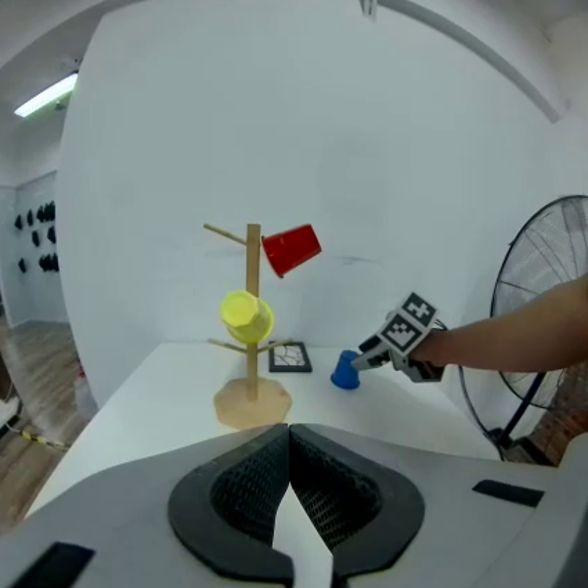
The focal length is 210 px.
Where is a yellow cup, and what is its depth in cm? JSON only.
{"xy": [245, 314], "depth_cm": 24.9}
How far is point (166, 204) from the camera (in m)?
0.50
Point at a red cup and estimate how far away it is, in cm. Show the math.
Position in the image: (288, 248)
Opposite edges: (268, 258), (318, 242)
Size in pixels = √((318 − 268)² + (258 − 242)²) = 52 px
Actual size ≈ 7.7 cm
Depth = focal length × actual size / size in pixels = 210 × 7.7 / 52 = 31.1 cm
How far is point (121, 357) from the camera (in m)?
0.65
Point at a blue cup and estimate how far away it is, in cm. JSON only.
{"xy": [343, 377], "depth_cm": 47.9}
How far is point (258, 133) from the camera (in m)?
0.45
